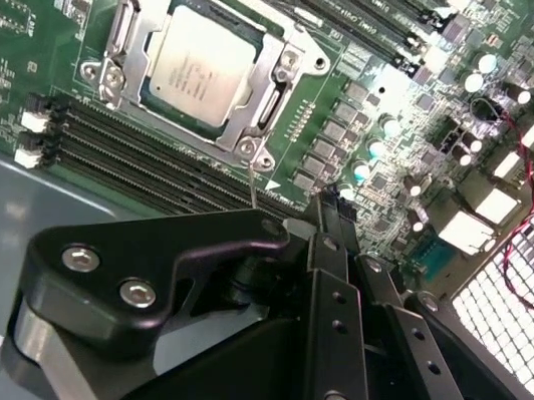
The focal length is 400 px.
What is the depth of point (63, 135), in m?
0.20
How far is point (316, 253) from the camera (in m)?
0.11
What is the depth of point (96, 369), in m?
0.07
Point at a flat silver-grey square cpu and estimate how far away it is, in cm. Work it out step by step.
Location: (205, 62)
Edges: (177, 108), (222, 26)
Span in the image = √((222 - 177)² + (108 - 26)²) = 94 px
Physical span ≈ 4.2 cm
Depth = focal length × physical span / span in the image = 400 × 4.2 / 94 = 17.9 cm
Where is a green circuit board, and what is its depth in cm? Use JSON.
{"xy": [380, 130], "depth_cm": 20.0}
